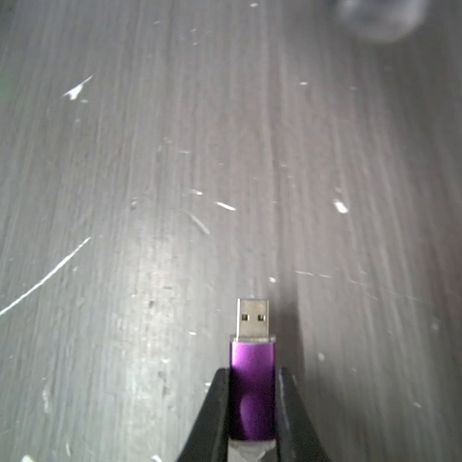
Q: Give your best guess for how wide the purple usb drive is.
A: I'd say 0.015 meters.
